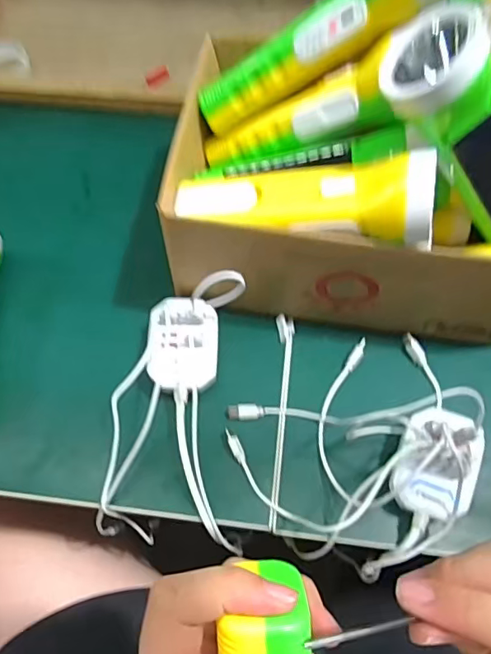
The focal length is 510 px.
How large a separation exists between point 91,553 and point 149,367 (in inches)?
9.13

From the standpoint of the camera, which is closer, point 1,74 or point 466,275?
point 466,275

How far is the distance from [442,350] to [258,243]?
18.2cm

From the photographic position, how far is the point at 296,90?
1.247ft

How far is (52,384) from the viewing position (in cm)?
40.3

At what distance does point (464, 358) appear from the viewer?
41.6 centimetres

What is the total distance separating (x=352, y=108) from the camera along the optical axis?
1.193 ft

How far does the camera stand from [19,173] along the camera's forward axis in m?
0.500

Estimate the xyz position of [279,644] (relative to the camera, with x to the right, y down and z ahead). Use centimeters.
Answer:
(1.1, 10.4, 15.6)

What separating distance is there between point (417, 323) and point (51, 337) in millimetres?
299

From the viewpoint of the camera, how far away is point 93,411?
1.299ft

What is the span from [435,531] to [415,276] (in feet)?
0.578

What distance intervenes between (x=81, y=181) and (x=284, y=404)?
29.3 cm

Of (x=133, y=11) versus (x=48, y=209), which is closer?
(x=48, y=209)

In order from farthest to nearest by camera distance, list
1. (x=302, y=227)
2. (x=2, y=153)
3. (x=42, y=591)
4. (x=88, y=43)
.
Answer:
1. (x=88, y=43)
2. (x=2, y=153)
3. (x=42, y=591)
4. (x=302, y=227)

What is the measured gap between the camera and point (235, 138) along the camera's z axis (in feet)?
1.348

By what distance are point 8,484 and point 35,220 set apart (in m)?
0.249

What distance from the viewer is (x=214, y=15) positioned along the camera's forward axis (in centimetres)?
61.3

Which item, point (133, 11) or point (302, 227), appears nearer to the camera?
point (302, 227)

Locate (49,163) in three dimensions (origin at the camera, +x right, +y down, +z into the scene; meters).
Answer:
(-0.192, -0.157, 0.508)

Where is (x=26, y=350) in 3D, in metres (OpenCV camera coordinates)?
(-0.183, 0.020, 0.414)

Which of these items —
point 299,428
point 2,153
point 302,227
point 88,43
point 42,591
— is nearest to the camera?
point 302,227

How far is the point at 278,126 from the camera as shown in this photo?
1.280 ft
